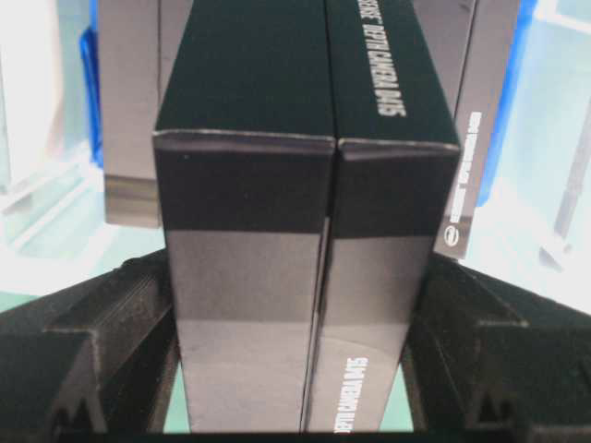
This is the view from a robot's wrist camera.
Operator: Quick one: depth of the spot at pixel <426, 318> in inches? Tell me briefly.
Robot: 4.5 inches, roughly.
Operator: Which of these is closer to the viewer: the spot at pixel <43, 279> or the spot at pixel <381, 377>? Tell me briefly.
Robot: Going with the spot at pixel <381, 377>.
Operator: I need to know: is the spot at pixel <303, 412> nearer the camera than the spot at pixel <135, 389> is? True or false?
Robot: false
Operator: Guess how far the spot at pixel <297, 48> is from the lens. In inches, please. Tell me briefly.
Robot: Roughly 4.2 inches.
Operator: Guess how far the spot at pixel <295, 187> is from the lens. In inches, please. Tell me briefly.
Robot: That's 3.7 inches.
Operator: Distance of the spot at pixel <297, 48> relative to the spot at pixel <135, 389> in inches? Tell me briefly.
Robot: 2.9 inches
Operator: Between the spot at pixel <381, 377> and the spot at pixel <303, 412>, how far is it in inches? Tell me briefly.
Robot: 0.9 inches or so.
